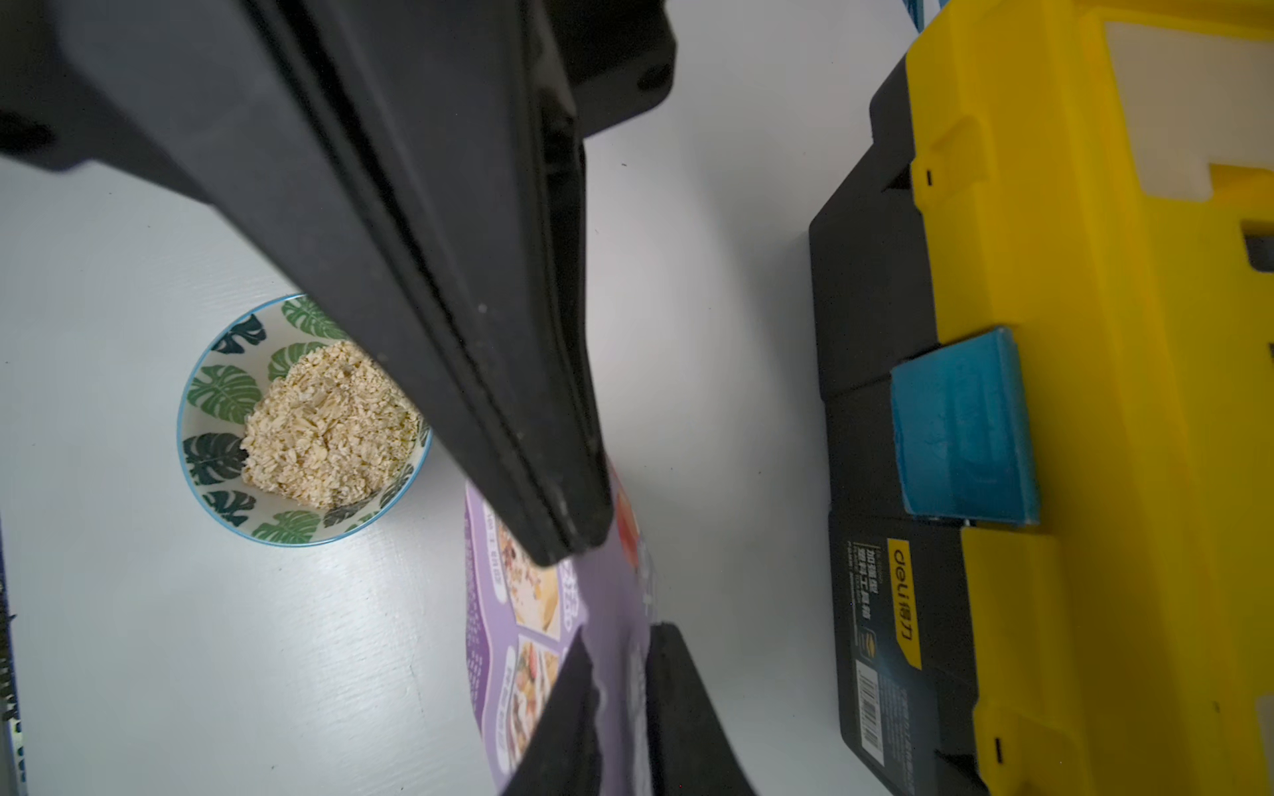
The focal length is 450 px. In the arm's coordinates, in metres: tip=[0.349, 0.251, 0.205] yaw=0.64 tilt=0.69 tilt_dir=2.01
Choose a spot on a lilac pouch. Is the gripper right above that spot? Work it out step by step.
Lilac pouch: at (586, 598)
Going straight down, the gripper lands at: (628, 647)
Gap right in the picture ≈ -0.011 m
Gap up in the picture ≈ 0.014 m
Picture right, in the arm's axes = (cos(yaw), sin(yaw)) = (cos(0.64), sin(0.64)) = (0.802, 0.597)
Picture up, in the arm's axes = (-sin(yaw), cos(yaw)) = (-0.597, 0.802)
Move = gap right × picture right + gap up × picture up = -0.011 × (0.802, 0.597) + 0.014 × (-0.597, 0.802) = (-0.017, 0.005) m
Target = tip + move = (0.349, 0.251) + (-0.017, 0.005) = (0.332, 0.256) m
Length of the move = √((-0.017)² + 0.005²) = 0.018 m
Lined up (within 0.02 m)? 0.018 < 0.02, so yes
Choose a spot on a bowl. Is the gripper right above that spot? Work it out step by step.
Bowl: at (276, 333)
Going straight down, the gripper lands at: (628, 647)
Gap right in the picture ≈ -0.170 m
Gap up in the picture ≈ 0.109 m
Picture right, in the arm's axes = (cos(yaw), sin(yaw)) = (cos(0.64), sin(0.64)) = (0.802, 0.597)
Picture up, in the arm's axes = (-sin(yaw), cos(yaw)) = (-0.597, 0.802)
Move = gap right × picture right + gap up × picture up = -0.170 × (0.802, 0.597) + 0.109 × (-0.597, 0.802) = (-0.201, -0.014) m
Target = tip + move = (0.349, 0.251) + (-0.201, -0.014) = (0.148, 0.237) m
Length of the move = √((-0.201)² + (-0.014)²) = 0.201 m
Lined up (within 0.02 m)? 0.201 ≥ 0.02, so no
